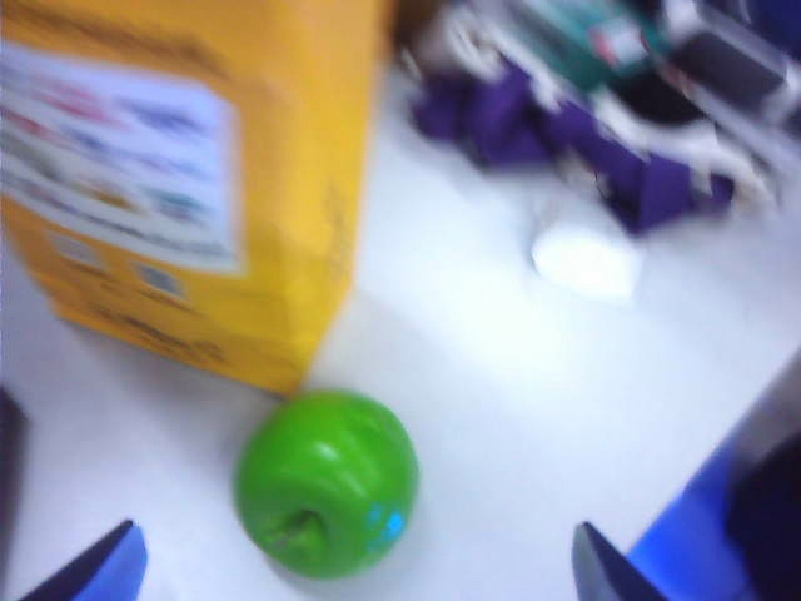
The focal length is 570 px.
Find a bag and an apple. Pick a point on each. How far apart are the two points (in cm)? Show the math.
Bag: at (189, 175), depth ≈ 19.3 cm
Apple: at (327, 481), depth ≈ 22.6 cm
Offset across the image ≈ 12.1 cm
Depth offset = 22.6 - 19.3 = 3.3 cm
Total distance = √(offset across the image² + depth offset²) = √(12.1² + 3.3²) = 12.5 cm
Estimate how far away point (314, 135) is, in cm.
20.1
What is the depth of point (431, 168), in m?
0.469
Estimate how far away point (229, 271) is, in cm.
23.5
